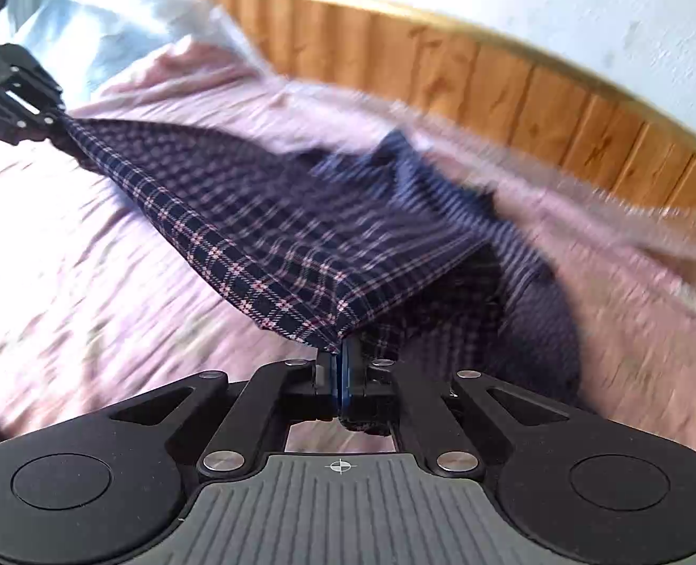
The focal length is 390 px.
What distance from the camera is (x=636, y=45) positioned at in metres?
0.34

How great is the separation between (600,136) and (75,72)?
105.7cm

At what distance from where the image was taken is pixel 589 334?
379 millimetres

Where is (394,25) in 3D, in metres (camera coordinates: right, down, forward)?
(0.076, -0.411, 0.536)

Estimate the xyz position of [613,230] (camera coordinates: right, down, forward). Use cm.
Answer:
(38.8, -7.0, 47.8)

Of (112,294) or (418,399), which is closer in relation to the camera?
(418,399)

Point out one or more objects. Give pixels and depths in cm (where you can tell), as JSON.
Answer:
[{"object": "plaid shirt", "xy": [284, 241]}, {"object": "pink bedsheet", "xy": [72, 267], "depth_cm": 37.0}]

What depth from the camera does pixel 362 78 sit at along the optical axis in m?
0.64

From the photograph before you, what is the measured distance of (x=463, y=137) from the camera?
1.920ft

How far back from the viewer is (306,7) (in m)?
0.60

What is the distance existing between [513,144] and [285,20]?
0.49 meters

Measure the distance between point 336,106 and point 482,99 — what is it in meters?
0.28

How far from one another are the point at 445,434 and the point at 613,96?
21.81 inches

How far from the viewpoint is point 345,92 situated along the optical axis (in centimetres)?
68.0

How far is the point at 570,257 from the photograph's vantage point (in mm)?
446

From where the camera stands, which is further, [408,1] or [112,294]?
[408,1]

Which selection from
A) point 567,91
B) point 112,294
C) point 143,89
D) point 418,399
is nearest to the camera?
point 418,399

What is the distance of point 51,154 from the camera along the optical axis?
0.49 m
